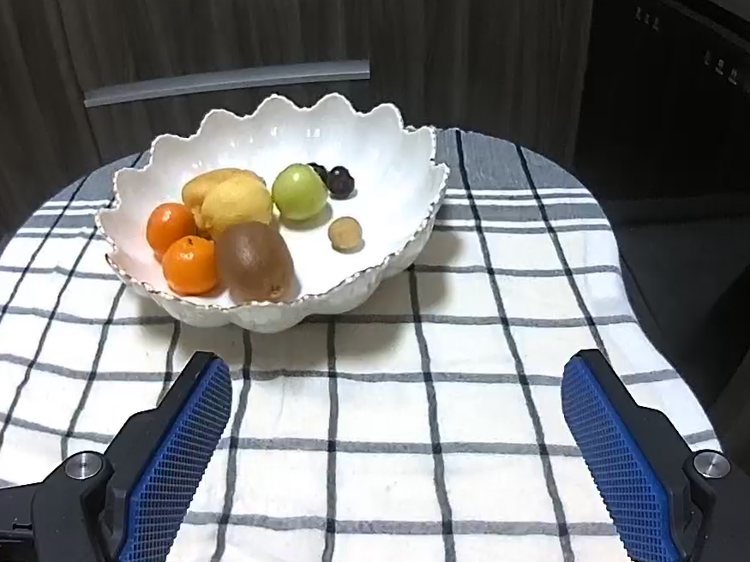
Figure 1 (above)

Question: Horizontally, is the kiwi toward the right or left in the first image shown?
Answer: Left

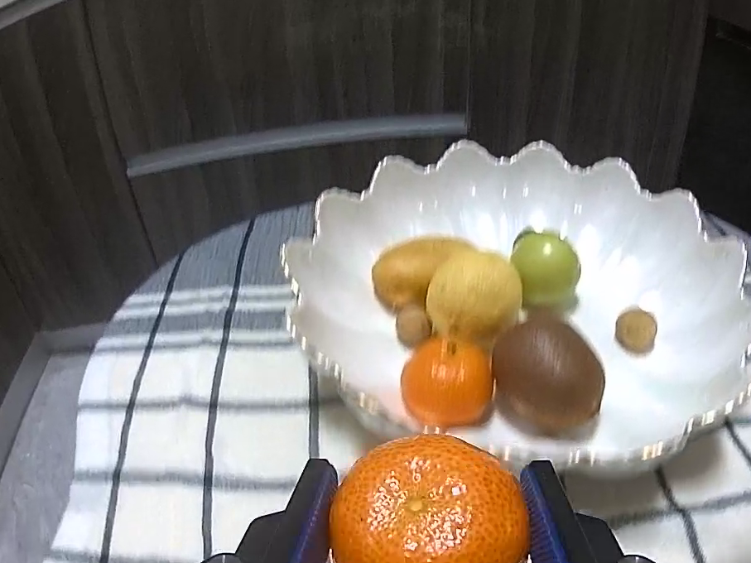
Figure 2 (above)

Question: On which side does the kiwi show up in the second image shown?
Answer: Right

